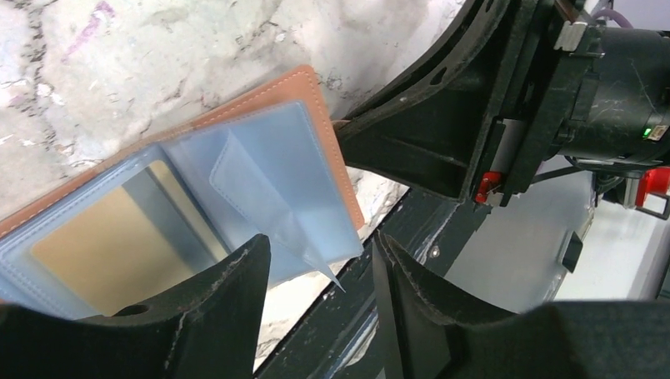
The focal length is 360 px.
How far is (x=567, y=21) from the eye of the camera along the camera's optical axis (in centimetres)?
11.1

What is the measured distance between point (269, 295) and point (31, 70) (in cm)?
15.3

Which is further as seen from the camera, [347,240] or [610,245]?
[610,245]

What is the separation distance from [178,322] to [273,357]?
7.52 inches

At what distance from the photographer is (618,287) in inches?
81.38

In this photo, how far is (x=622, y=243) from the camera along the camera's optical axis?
7.364 ft

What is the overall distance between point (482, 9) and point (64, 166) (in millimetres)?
169

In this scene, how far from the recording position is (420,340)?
2.66 inches

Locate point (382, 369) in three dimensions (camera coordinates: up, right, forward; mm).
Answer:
(-163, 43, 321)

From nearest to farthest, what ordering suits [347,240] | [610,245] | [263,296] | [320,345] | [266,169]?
1. [263,296]
2. [266,169]
3. [347,240]
4. [320,345]
5. [610,245]

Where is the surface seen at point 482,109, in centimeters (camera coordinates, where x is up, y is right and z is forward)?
(3.5, 6.4, 15.6)

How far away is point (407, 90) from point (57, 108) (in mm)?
141

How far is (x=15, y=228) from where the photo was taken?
126 mm

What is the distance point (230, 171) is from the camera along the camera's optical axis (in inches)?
5.67

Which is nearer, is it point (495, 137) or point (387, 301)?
point (387, 301)

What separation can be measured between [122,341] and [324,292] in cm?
21.5

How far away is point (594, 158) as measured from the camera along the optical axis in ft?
0.53

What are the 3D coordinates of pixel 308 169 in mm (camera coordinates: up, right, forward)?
(8, -11, 155)

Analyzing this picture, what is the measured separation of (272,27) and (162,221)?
0.347 ft

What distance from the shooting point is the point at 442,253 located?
35.1 cm

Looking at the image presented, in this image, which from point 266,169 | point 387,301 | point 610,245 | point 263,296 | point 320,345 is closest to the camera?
point 387,301

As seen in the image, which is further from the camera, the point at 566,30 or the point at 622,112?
the point at 622,112

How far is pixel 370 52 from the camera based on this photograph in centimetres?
22.8
